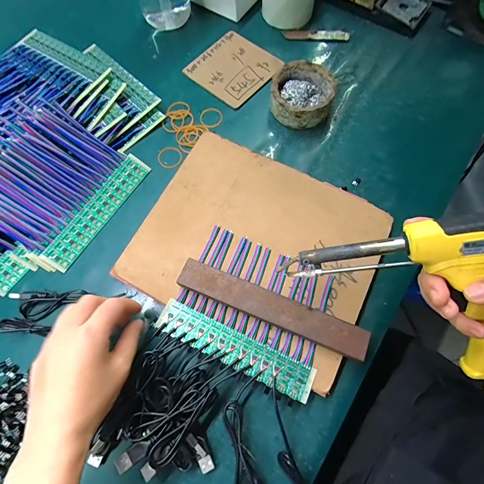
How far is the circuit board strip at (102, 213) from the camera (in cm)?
36.9
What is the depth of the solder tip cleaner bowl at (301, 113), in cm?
40.8
